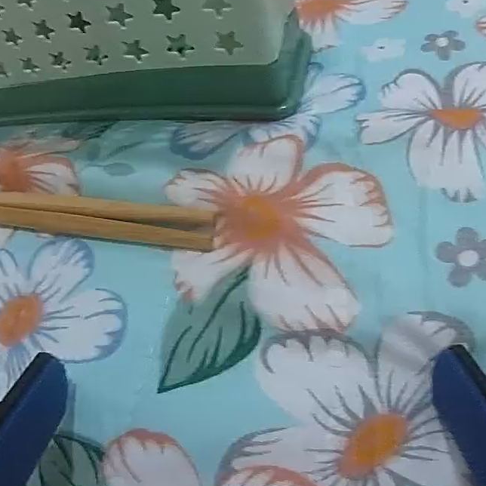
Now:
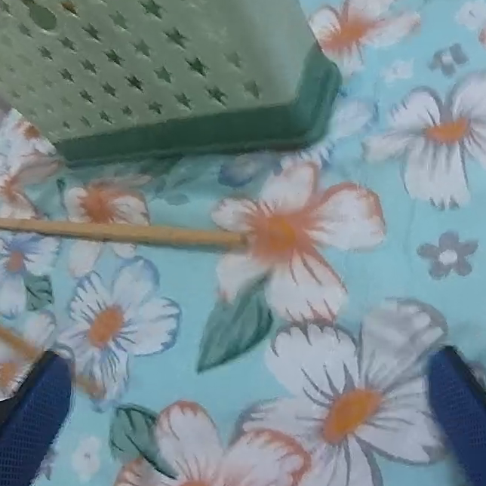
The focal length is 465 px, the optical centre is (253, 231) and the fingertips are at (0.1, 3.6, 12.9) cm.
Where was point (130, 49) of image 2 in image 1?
out of view
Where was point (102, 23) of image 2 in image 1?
out of view
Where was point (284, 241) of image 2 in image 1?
[265, 227]
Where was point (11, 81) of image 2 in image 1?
out of view
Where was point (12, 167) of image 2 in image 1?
out of view
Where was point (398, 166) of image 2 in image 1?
[402, 149]
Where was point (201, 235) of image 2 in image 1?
[153, 213]
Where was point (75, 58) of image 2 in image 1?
out of view
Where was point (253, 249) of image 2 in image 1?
[223, 234]
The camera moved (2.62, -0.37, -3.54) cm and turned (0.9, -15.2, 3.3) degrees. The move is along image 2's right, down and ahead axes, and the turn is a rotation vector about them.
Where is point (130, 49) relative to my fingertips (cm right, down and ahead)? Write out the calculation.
Match in image 1: out of view, so can't triangulate
Depth by eye ≈ 17.3 cm
Right of the camera ≈ -5.0 cm
Down from the camera ≈ -7.4 cm
From the fingertips = (right, down, depth) − fingertips = (-5.0, -7.4, 17.3) − (0.1, 3.6, 12.9) = (-5.1, -11.0, 4.4) cm
Would closing now pinch that exact spot? no
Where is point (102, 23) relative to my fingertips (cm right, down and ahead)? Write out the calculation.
Match in image 1: out of view, so can't triangulate
Depth by eye ≈ 16.2 cm
Right of the camera ≈ -5.9 cm
Down from the camera ≈ -8.2 cm
From the fingertips = (right, down, depth) − fingertips = (-5.9, -8.2, 16.2) − (0.1, 3.6, 12.9) = (-6.0, -11.8, 3.3) cm
Would closing now pinch that exact spot? no
